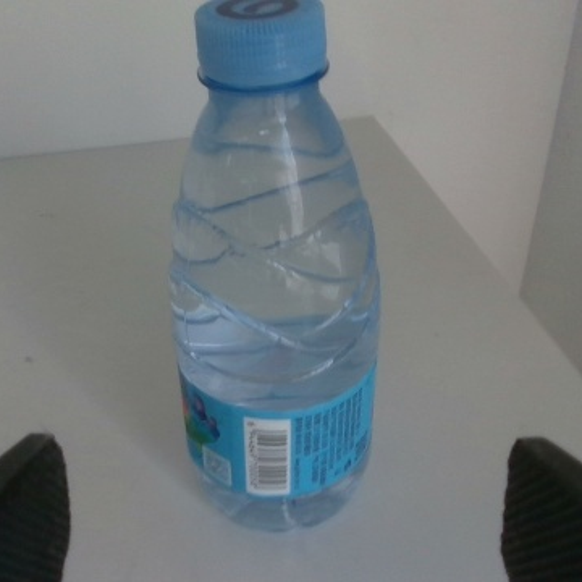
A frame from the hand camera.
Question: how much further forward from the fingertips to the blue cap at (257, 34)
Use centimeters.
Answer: 6.9

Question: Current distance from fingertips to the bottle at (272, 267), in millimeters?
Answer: 88

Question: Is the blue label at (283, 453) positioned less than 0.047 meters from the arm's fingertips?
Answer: no

